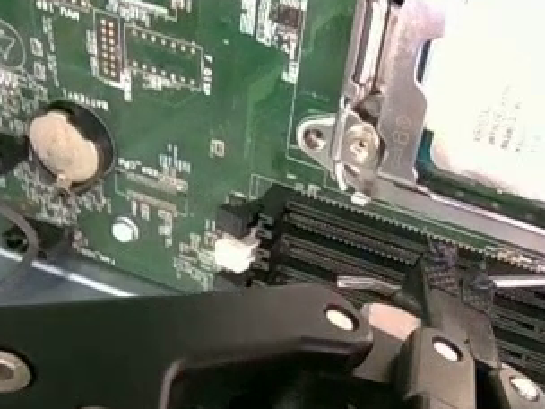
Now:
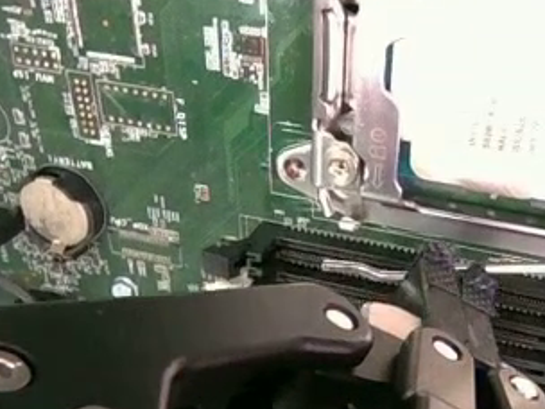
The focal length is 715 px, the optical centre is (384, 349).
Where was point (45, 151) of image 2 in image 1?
[60, 85]
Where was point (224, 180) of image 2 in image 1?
[242, 139]
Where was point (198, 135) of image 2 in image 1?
[221, 93]
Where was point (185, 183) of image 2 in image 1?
[201, 137]
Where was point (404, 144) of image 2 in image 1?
[427, 133]
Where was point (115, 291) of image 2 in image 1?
[115, 231]
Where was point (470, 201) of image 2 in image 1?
[478, 193]
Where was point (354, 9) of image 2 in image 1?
[398, 1]
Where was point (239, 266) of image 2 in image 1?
[250, 226]
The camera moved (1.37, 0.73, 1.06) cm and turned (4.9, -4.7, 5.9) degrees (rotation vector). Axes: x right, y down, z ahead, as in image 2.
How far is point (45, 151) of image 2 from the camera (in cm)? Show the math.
Same point in image 1: (60, 85)
Lens distortion: small
Without the rotation = (60, 85) rotated by (-4.9, 4.7, -5.9) degrees = (115, 189)
Parallax in x = 115 - 45 = 70 px
Pixels from centre = 115 - 384 = -269 px
Depth = (focal length · move right - pixels from centre · move ahead) / parallax = (715 · 1.37 - (-269) · 1.06) / 70 = (979.55 - (-285.14)) / 70 = 1264.69 / 70 = 18.1 cm
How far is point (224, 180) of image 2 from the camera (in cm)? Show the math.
Same point in image 1: (242, 139)
Lens distortion: small
Without the rotation = (242, 139) rotated by (-4.9, 4.7, -5.9) degrees = (287, 218)
Parallax in x = 287 - 224 = 63 px
Pixels from centre = 287 - 384 = -97 px
Depth = (focal length · move right - pixels from centre · move ahead) / parallax = (715 · 1.37 - (-97) · 1.06) / 63 = (979.55 - (-102.82)) / 63 = 1082.37 / 63 = 17.2 cm
